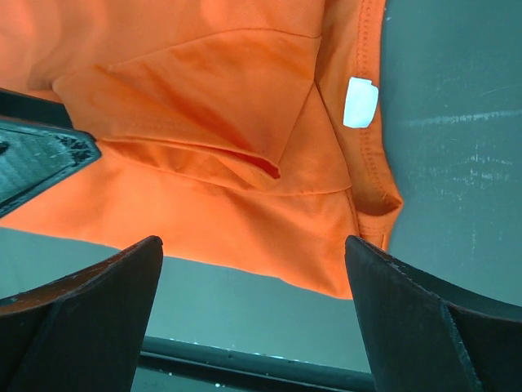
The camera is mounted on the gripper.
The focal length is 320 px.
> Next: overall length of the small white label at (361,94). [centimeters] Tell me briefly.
Approximately 2.7 cm.
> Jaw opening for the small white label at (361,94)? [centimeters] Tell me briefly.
Looks like 1.8 cm.
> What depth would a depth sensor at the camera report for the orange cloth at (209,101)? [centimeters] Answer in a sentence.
The orange cloth at (209,101) sits about 20.6 cm away.
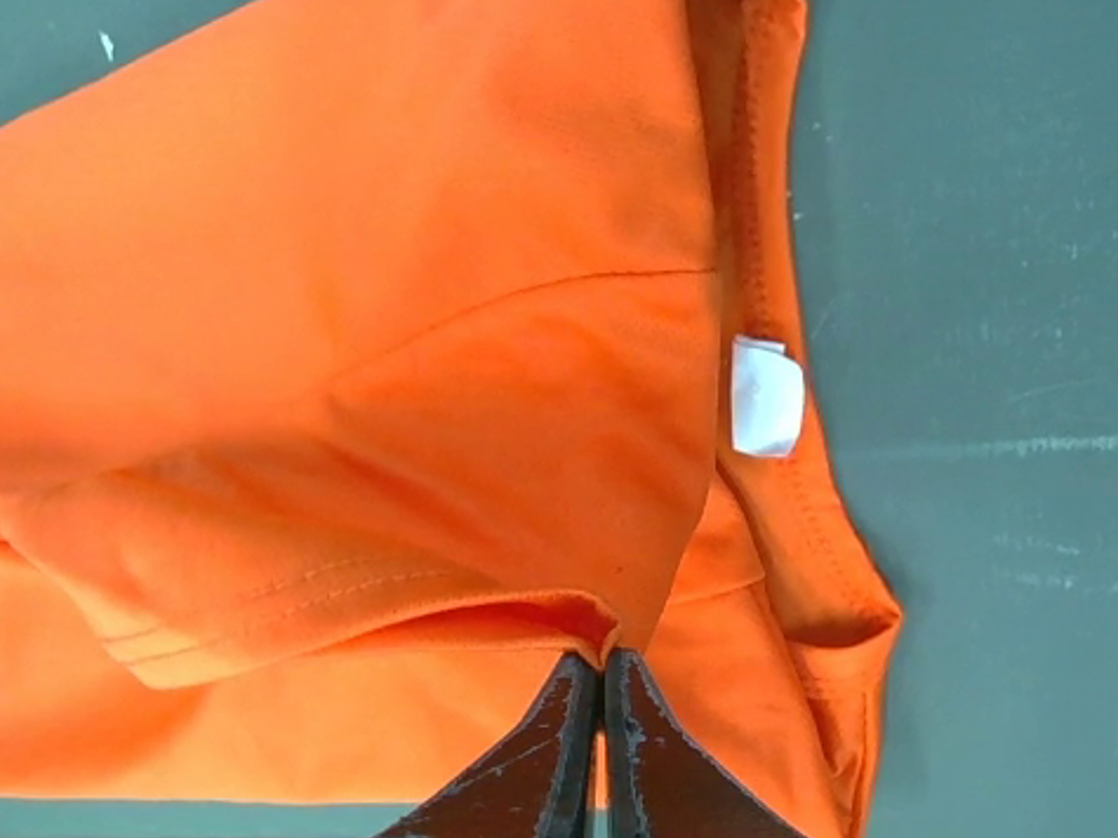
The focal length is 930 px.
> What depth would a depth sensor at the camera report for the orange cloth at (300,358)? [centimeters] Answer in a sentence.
The orange cloth at (300,358) sits about 23.7 cm away.
